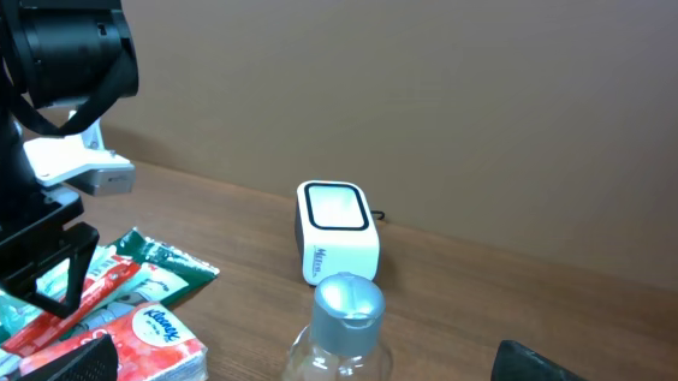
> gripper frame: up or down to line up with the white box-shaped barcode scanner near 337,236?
down
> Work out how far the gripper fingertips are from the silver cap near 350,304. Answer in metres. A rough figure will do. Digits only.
0.08
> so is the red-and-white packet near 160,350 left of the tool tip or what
Yes.
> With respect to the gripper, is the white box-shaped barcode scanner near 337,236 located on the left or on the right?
right
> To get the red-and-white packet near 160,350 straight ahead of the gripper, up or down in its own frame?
down
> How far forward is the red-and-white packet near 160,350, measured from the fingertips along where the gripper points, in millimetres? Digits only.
79
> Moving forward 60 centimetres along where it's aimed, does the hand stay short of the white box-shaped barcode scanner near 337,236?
No.
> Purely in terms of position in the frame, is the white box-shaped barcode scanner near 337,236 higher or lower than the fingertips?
Higher.
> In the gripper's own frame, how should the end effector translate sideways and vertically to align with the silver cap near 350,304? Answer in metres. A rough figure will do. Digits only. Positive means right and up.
0.02, -0.03
